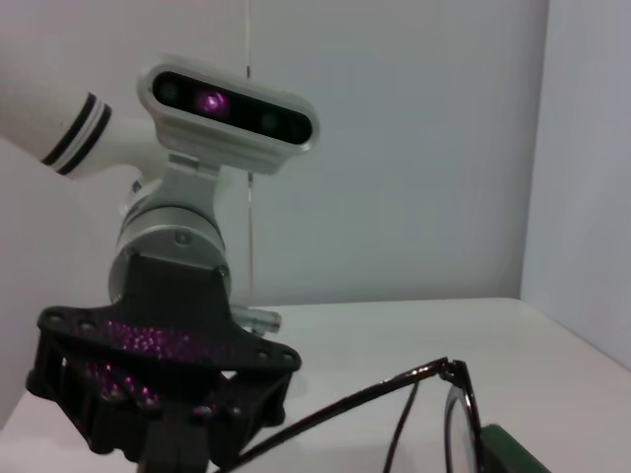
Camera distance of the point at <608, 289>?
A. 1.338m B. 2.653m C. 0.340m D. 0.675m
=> D. 0.675m
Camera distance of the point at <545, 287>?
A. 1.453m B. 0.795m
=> B. 0.795m
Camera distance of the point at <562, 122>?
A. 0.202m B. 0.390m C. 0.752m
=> C. 0.752m
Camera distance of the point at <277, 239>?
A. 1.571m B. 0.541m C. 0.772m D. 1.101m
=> C. 0.772m
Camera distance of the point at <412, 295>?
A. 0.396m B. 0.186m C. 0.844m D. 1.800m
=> C. 0.844m
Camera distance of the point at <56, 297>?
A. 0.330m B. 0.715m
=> B. 0.715m
